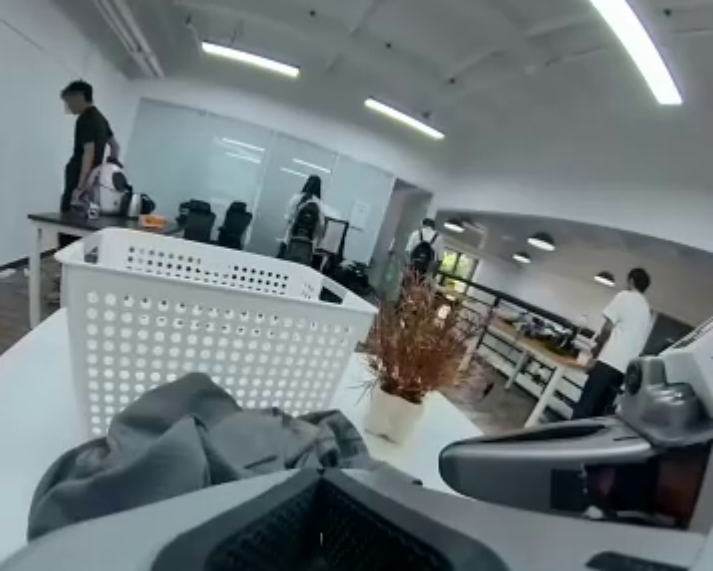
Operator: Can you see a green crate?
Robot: No
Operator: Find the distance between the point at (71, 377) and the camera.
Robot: 31.2 centimeters
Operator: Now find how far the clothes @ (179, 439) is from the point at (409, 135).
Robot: 596.5 centimeters
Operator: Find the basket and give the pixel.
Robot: (201, 339)
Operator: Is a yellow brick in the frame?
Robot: No
